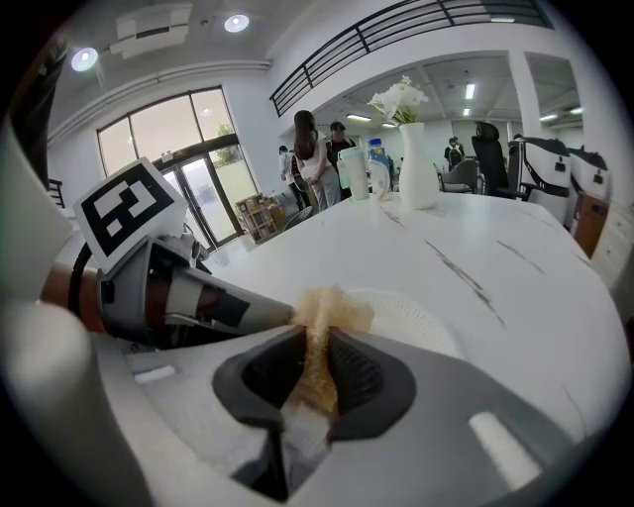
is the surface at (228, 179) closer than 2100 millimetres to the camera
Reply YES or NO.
NO

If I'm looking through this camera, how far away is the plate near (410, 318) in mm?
114

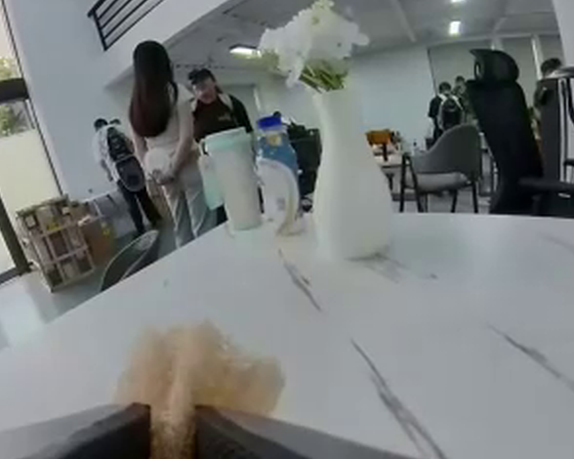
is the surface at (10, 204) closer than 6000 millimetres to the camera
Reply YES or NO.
YES

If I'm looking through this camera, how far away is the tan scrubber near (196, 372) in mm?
101

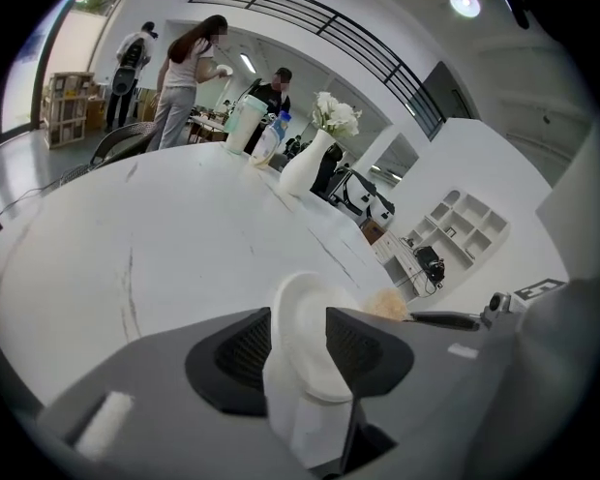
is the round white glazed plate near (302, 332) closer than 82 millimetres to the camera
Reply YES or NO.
NO

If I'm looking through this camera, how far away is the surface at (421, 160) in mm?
2309

